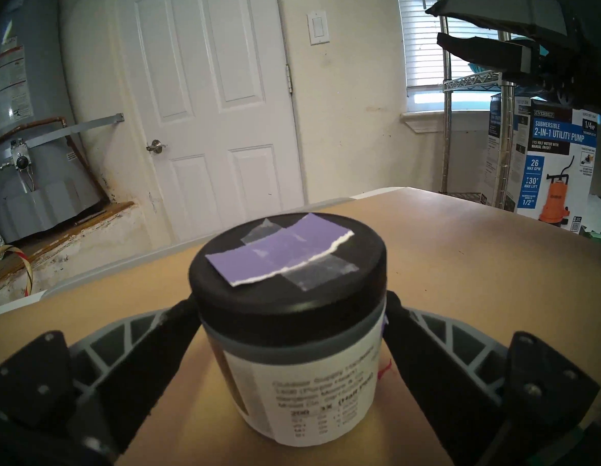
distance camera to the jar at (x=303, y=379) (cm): 7
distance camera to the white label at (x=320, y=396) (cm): 8
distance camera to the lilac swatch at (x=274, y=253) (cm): 8
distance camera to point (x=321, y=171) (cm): 104
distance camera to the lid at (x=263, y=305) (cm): 6
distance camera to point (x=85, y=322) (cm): 17
